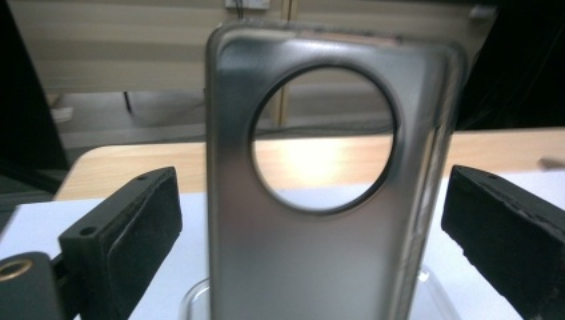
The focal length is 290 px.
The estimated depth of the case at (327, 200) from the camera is 0.244 metres.
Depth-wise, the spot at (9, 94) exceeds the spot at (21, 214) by 0.636 metres.
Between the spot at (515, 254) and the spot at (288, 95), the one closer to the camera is the spot at (515, 254).
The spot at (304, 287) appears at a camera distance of 0.098 metres.
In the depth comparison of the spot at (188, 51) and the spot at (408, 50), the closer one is the spot at (408, 50).
